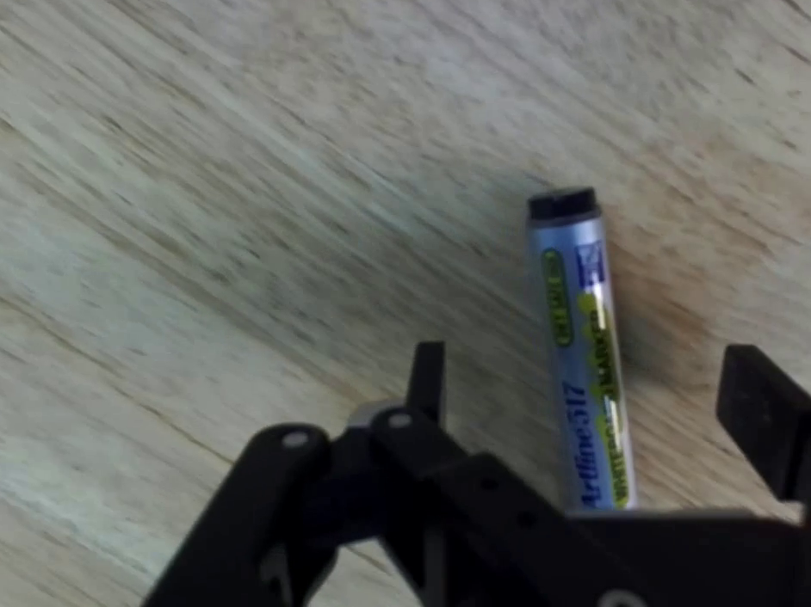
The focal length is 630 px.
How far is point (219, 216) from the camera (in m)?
0.171
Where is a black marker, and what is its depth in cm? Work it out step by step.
Position in the image: (587, 350)
Opposite edges: (554, 355), (617, 345)
Size in pixels = √((617 − 554)² + (355 − 345)²) = 64 px
Actual size ≈ 1.6 cm
Depth = focal length × actual size / size in pixels = 630 × 1.6 / 64 = 15.8 cm
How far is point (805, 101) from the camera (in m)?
0.155
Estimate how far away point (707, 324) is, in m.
0.170
